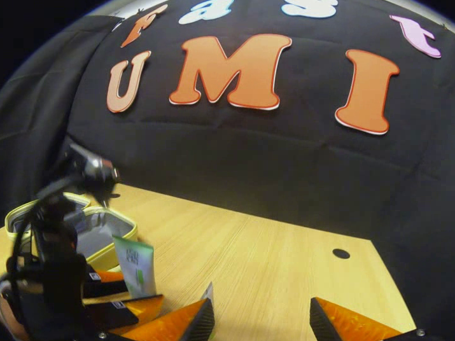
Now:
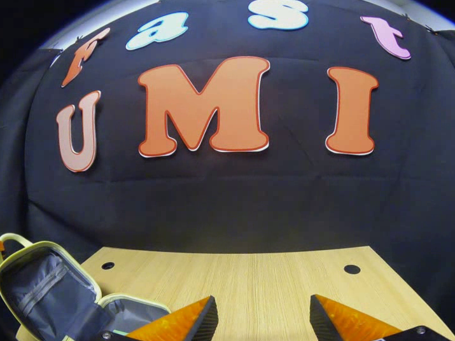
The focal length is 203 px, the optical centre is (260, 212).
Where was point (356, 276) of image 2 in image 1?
[343, 261]
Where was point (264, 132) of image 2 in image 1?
[276, 94]
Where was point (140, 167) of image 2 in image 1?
[167, 111]
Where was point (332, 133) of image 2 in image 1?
[343, 106]
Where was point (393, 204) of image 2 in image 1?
[403, 197]
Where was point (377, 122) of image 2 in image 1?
[394, 106]
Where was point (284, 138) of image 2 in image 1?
[296, 104]
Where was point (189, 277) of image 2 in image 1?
[176, 217]
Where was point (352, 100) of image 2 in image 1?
[369, 81]
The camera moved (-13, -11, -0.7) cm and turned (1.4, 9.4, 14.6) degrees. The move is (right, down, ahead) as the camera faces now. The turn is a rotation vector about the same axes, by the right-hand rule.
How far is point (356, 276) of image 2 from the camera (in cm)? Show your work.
Match in image 1: (343, 261)
Lens distortion: too large to triangulate
Depth ≈ 53.2 cm
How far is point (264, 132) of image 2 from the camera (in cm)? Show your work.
Match in image 1: (276, 94)
Lens distortion: too large to triangulate
Depth ≈ 46.8 cm
